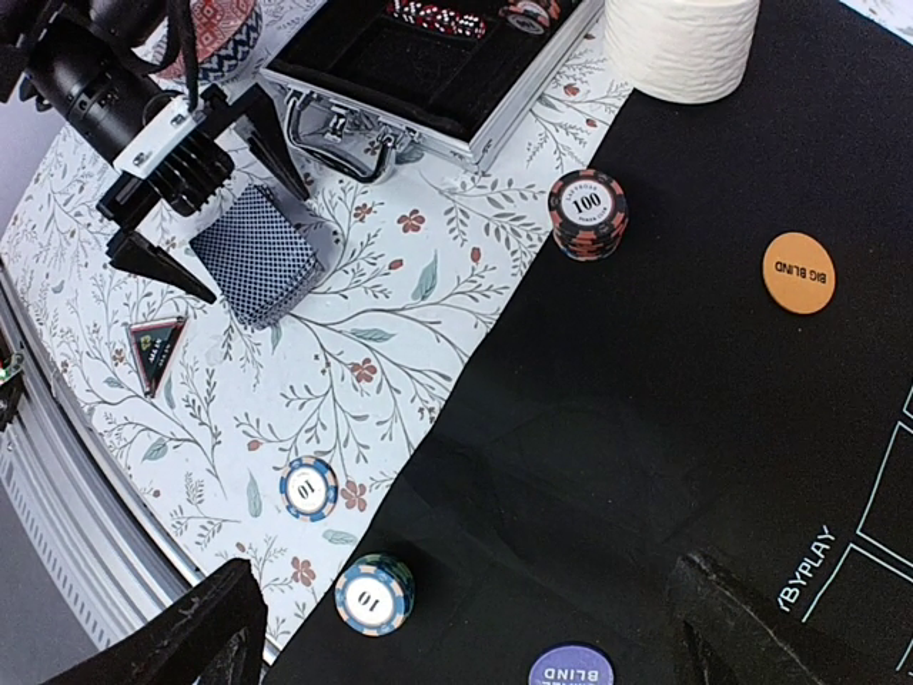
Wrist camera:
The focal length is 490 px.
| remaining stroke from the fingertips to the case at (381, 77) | 30.6 cm |
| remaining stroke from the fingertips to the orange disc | 15.9 cm |
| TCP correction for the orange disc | right by 19.5 cm / up by 2.2 cm |
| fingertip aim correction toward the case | left by 5.6 cm / up by 12.5 cm |
